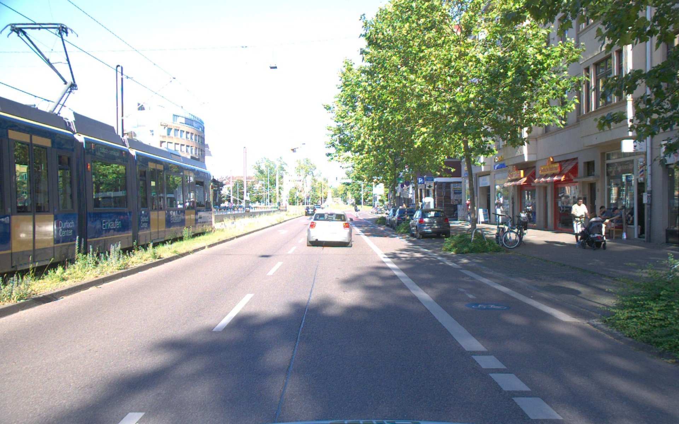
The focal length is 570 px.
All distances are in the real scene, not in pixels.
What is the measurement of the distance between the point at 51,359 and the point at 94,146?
8883 mm

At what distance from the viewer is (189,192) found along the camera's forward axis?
2282 cm

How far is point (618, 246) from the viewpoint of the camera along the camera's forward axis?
19.3 metres

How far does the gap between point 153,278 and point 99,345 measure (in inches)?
244

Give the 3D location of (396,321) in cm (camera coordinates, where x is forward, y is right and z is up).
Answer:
(824, 74, -155)

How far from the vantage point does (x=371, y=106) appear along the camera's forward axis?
2304cm

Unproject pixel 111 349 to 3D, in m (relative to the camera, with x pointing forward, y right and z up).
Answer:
(6.27, -2.57, -1.48)

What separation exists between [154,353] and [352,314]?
3.26 metres

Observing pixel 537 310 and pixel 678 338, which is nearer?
pixel 678 338

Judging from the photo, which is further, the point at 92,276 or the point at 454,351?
the point at 92,276

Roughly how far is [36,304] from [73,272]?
10.6 feet

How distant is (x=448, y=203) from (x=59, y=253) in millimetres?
54839

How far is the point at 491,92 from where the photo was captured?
18.4m

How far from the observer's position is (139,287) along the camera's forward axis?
11.2 m

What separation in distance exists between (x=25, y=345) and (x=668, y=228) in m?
19.6

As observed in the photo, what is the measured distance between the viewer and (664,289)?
708cm

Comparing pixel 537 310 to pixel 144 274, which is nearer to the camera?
pixel 537 310

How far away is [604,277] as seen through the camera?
13270mm

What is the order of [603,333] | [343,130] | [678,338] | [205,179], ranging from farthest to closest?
[343,130] → [205,179] → [603,333] → [678,338]

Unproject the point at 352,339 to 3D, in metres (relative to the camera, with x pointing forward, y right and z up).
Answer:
(7.03, 0.09, -1.54)

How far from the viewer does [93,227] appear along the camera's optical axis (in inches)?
532

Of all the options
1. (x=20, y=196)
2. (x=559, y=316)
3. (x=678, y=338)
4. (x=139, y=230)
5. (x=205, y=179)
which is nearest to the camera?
(x=678, y=338)

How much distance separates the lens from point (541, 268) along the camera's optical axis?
15.4 meters
